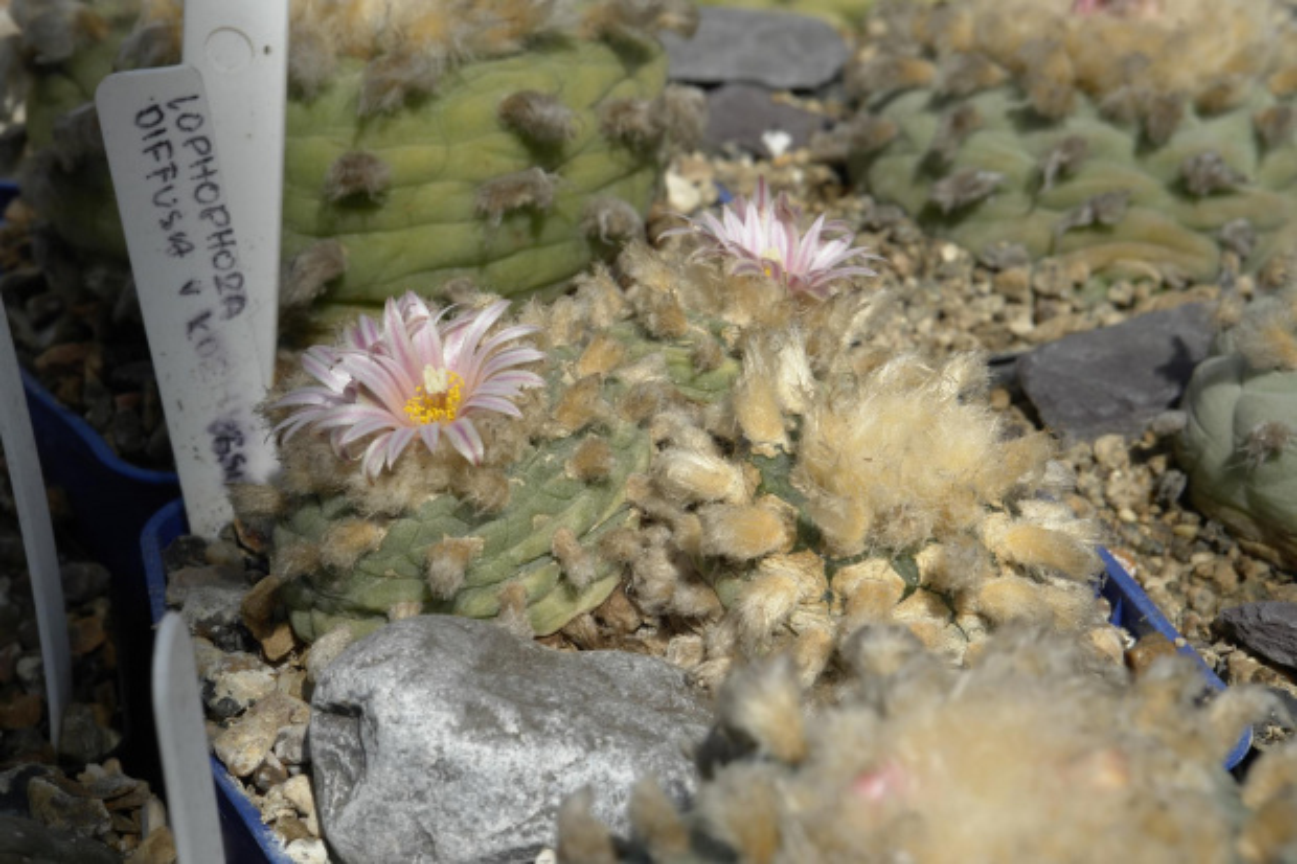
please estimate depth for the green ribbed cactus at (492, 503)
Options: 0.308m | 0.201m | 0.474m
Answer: 0.308m
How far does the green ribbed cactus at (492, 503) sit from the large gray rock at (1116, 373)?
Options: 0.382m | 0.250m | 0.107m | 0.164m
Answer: 0.164m
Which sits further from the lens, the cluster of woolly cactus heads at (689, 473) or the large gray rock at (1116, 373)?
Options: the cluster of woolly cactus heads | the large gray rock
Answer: the large gray rock
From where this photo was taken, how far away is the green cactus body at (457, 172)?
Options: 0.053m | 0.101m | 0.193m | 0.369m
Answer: 0.369m
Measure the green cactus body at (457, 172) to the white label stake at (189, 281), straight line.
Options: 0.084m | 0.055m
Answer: 0.055m
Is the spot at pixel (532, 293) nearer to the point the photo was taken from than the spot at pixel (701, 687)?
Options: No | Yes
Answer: No
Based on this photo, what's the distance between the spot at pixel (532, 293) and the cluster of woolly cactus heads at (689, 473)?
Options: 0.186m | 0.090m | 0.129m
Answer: 0.090m
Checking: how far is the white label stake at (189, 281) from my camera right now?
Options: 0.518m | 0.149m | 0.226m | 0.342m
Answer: 0.342m
